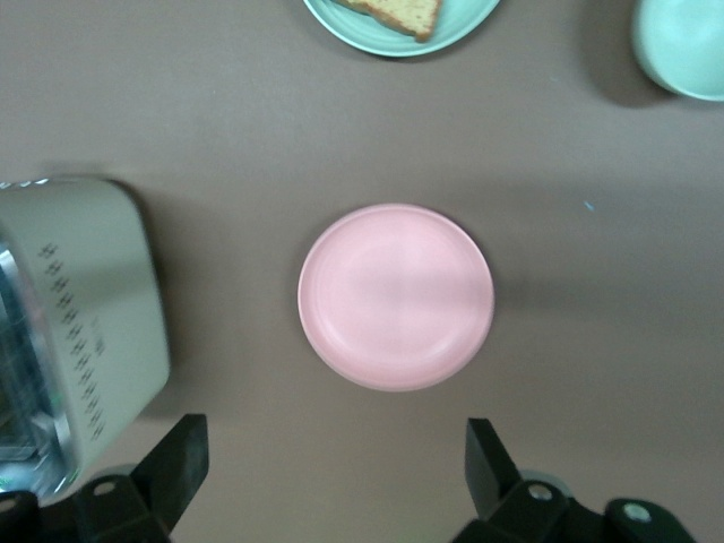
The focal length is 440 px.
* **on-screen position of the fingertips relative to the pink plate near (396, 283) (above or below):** below
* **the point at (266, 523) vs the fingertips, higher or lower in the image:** lower
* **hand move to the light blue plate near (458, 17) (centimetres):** 9.1 right / 26.9 up / 24.1 forward
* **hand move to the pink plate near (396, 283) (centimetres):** 4.2 right / 2.9 up / 30.2 forward
